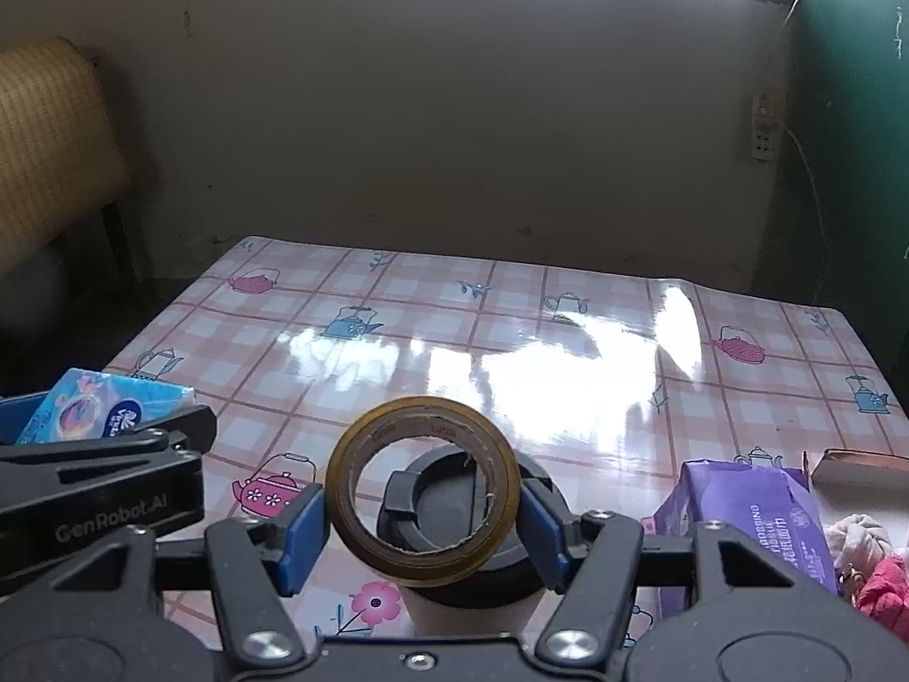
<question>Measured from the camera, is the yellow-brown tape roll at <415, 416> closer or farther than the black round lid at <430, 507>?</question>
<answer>closer</answer>
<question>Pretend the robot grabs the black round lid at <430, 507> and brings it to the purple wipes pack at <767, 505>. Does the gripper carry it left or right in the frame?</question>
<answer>right</answer>
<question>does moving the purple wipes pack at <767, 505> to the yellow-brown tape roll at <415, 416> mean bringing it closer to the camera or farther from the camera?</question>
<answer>closer</answer>
